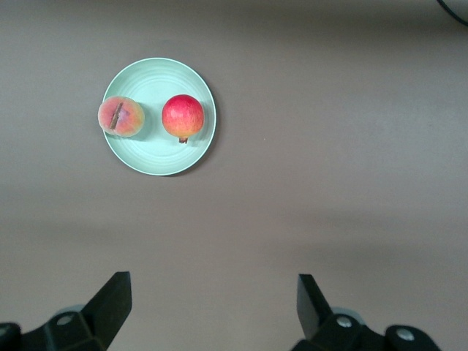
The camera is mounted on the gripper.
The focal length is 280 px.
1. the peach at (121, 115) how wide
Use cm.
Best guess: 8 centimetres.
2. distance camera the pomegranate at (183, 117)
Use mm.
I'd estimate 502 millimetres.
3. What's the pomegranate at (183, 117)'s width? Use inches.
Close to 3 inches.
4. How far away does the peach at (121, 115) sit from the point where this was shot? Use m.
The peach at (121, 115) sits about 0.51 metres away.
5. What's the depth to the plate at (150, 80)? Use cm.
The depth is 57 centimetres.
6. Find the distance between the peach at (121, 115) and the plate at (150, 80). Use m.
approx 0.10 metres
